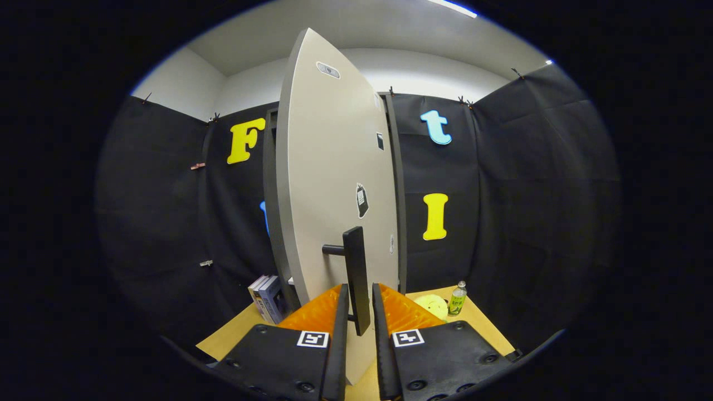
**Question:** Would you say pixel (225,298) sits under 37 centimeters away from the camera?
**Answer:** no

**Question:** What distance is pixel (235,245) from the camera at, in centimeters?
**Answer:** ~84.7 centimeters

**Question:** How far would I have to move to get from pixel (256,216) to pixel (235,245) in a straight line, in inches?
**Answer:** ~9.7 inches

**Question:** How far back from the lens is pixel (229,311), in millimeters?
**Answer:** ~769 millimeters

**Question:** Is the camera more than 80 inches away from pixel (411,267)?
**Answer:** no

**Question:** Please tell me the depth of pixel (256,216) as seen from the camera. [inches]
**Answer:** ~34.2 inches

